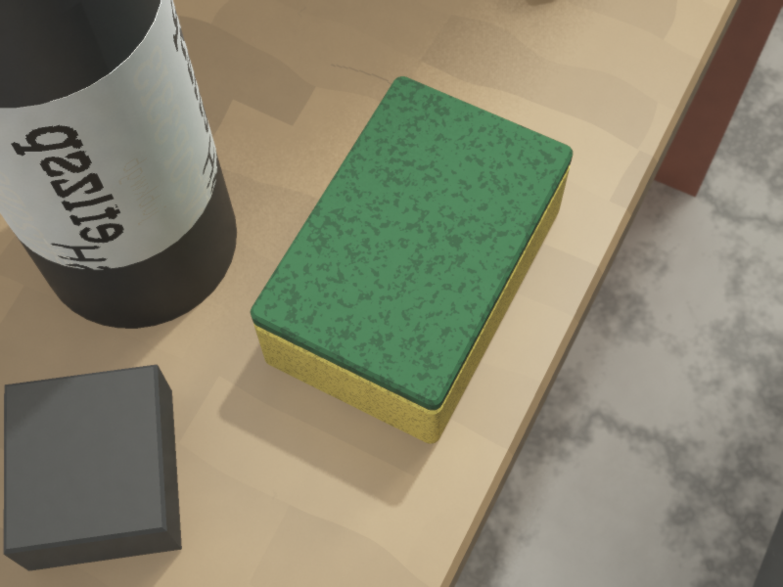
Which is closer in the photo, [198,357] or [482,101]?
[198,357]

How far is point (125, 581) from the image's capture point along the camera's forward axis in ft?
1.01

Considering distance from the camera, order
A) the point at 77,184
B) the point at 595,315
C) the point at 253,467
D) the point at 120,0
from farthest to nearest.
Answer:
1. the point at 595,315
2. the point at 253,467
3. the point at 77,184
4. the point at 120,0

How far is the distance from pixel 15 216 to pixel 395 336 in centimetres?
10.0

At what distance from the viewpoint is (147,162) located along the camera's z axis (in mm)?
269

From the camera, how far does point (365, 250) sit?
308mm

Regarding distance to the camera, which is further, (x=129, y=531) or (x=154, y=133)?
(x=129, y=531)

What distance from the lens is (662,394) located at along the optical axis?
4.083ft

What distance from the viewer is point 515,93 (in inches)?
14.60

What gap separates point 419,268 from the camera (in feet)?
1.00

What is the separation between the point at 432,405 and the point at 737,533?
38.56 inches

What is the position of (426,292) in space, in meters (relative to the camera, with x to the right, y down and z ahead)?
(0.009, 0.000, 0.302)

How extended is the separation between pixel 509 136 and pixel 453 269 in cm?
4.5

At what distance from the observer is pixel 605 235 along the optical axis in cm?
34.9

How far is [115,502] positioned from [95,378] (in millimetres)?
35

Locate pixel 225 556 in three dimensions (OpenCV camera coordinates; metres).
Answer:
(-0.045, 0.071, 0.309)

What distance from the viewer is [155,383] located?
306 millimetres

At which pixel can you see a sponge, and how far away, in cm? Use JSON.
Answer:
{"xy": [412, 257], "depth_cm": 30.7}
